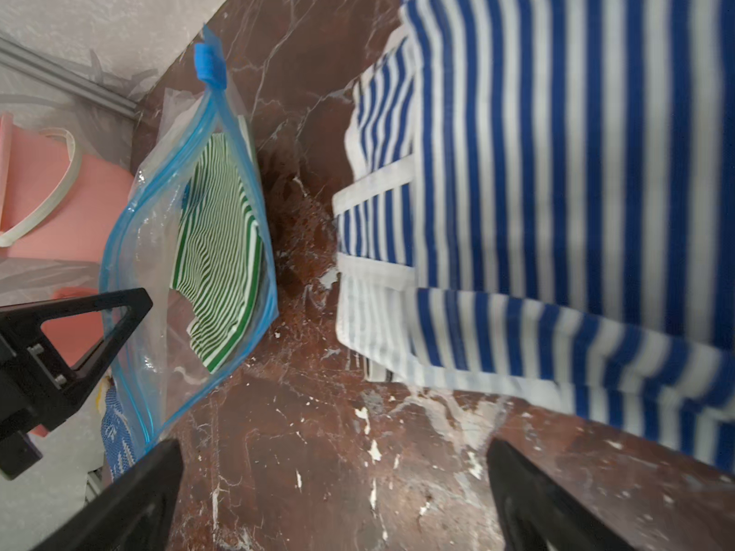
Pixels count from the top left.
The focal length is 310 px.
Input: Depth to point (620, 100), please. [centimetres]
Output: 11.0
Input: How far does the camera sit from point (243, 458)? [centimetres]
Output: 29.3
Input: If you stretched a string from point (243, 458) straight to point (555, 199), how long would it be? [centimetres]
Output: 32.2
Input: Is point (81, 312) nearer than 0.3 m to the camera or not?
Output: Yes.
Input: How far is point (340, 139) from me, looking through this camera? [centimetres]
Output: 26.1
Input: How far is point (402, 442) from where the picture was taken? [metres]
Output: 0.206
